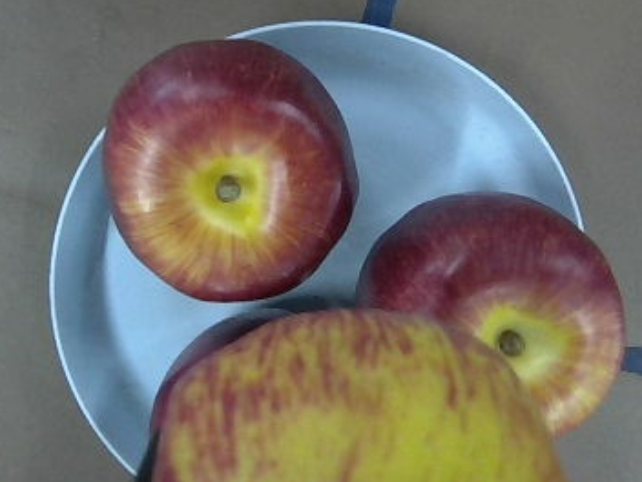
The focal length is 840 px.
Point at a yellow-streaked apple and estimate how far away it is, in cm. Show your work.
Location: (351, 455)
Edge pixels: (155, 455), (555, 455)
Size in pixels = 555 - 155 = 400 px
Real size ≈ 5.6 cm
Distance = focal length × real size / size in pixels = 840 × 5.6 / 400 = 11.8 cm
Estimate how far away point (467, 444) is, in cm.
11.0
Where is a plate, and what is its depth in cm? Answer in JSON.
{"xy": [436, 128], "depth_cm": 29.3}
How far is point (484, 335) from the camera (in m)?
0.23
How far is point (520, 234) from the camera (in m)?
0.24
